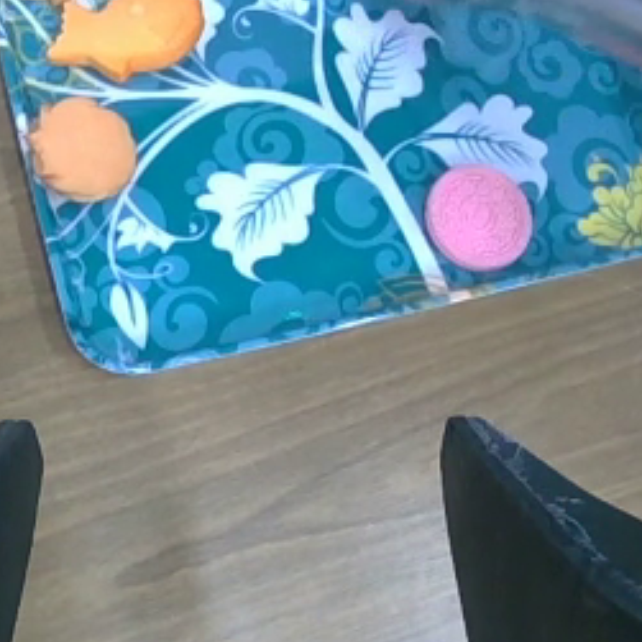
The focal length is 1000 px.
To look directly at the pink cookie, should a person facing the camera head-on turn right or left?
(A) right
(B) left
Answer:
(B) left
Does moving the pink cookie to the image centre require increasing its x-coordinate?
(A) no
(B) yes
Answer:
(A) no
